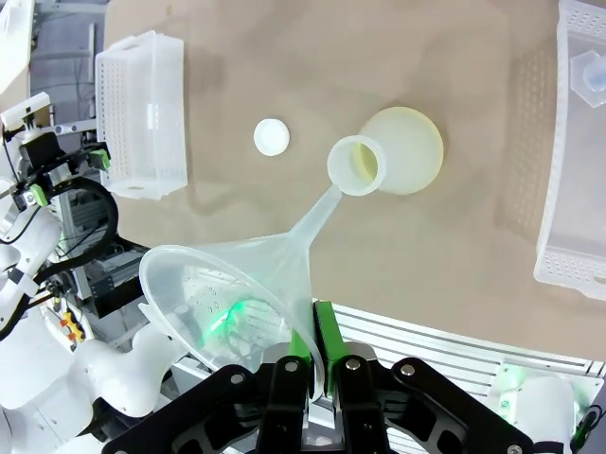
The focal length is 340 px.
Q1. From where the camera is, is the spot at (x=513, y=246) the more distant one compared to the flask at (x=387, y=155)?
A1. Yes.

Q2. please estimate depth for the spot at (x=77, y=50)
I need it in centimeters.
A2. Roughly 216.7 centimeters.

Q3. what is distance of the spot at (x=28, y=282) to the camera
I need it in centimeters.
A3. Roughly 46.6 centimeters.

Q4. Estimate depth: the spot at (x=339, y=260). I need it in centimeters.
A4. Roughly 49.3 centimeters.

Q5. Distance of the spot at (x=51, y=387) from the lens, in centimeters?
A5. Roughly 48.8 centimeters.

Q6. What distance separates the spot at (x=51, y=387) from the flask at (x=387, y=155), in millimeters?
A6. Roughly 708 millimeters.

